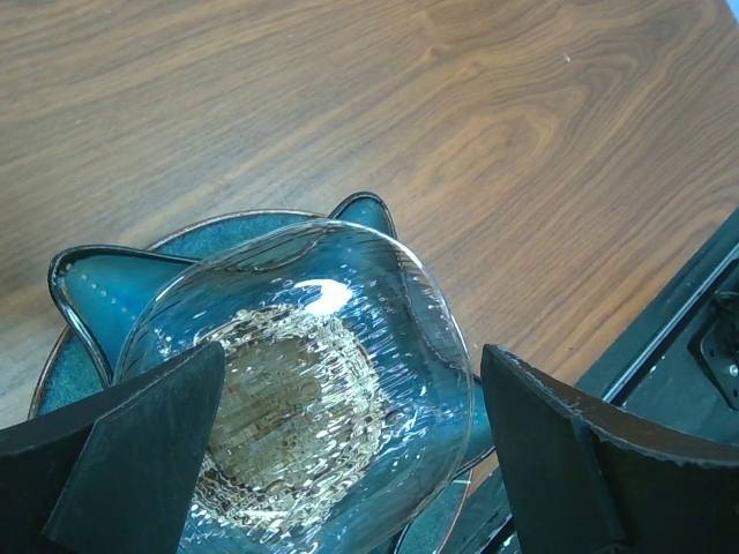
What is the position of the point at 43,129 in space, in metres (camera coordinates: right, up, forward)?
(-0.163, 0.074, 0.218)

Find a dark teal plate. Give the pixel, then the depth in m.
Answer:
(72, 376), 0.186 m

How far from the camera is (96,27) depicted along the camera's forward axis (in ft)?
0.771

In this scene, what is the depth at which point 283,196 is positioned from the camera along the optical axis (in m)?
0.260

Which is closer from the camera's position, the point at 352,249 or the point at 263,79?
the point at 352,249

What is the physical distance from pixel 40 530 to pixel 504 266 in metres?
0.287

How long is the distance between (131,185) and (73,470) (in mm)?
191

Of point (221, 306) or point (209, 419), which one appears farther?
point (221, 306)

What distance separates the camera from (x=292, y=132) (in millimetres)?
268

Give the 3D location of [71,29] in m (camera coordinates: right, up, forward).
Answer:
(-0.158, 0.130, 0.230)

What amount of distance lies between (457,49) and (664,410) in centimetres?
31.8

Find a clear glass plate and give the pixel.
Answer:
(313, 382)

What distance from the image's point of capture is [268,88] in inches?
10.50

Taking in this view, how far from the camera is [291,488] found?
207 millimetres

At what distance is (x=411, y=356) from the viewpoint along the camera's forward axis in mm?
222

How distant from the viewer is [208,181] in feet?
0.803

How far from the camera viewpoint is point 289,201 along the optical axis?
261mm

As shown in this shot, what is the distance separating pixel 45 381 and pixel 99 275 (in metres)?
0.050

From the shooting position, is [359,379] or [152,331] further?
[359,379]
